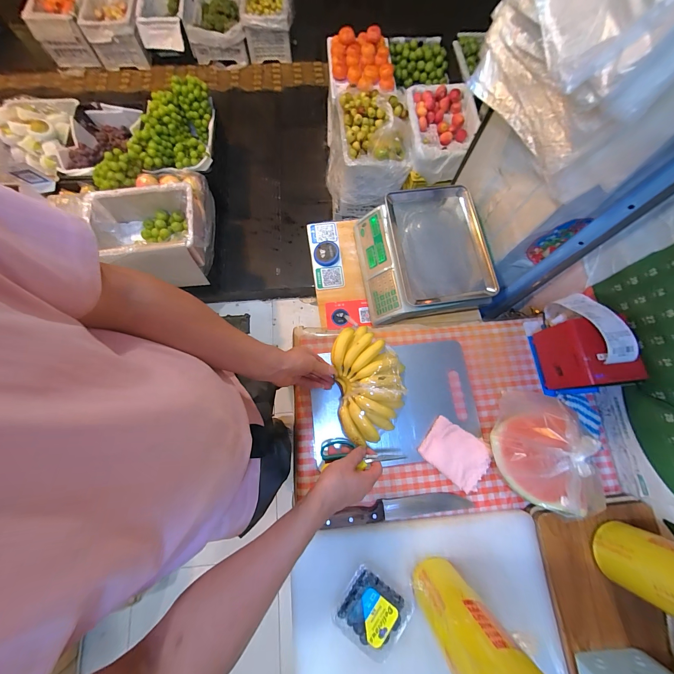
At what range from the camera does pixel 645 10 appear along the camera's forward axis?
0.280 m

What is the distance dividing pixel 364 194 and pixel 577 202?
34.90 inches

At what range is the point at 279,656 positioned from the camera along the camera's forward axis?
1182 millimetres

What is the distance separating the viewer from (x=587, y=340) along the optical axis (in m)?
0.521

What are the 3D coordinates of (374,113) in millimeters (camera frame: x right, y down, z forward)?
(156, -919, 1176)

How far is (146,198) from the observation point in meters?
1.185

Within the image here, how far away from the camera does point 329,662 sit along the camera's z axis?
49.9cm

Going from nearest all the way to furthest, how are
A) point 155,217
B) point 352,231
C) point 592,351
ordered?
point 592,351 < point 352,231 < point 155,217

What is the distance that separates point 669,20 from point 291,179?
1806mm

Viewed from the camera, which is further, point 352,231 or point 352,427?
point 352,231

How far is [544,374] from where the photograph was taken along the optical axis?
0.603 meters

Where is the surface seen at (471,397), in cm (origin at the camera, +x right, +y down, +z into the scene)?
(28.7, 12.9, 61.1)

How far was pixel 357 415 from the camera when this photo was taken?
537 millimetres

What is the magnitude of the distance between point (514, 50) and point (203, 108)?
1638 millimetres

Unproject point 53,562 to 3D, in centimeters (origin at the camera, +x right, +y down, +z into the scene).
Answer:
(-18.1, 14.4, 18.2)

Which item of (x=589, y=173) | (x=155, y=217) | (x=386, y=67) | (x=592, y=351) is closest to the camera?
(x=589, y=173)

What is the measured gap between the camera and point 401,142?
114.3cm

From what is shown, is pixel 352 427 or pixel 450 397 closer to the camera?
pixel 352 427

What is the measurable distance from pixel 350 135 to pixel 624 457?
136.8cm

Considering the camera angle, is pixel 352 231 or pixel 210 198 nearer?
pixel 352 231

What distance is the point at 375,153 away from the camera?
1.156 meters

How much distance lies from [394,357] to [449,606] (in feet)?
1.242

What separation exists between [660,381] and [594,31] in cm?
53.4
